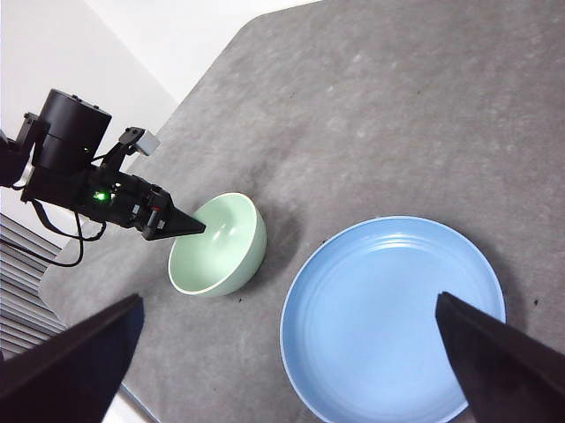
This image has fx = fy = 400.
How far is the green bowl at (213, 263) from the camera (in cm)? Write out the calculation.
Actual span ≈ 13.1 cm
Edge pixels: (188, 294), (252, 203)
Span in pixels = √((252 − 188)² + (294 − 203)²) = 111 px
Depth = focal length × actual span / span in pixels = 400 × 13.1 / 111 = 47.2 cm
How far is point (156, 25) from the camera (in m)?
1.165
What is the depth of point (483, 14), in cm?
54.8
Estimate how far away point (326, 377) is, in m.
0.355
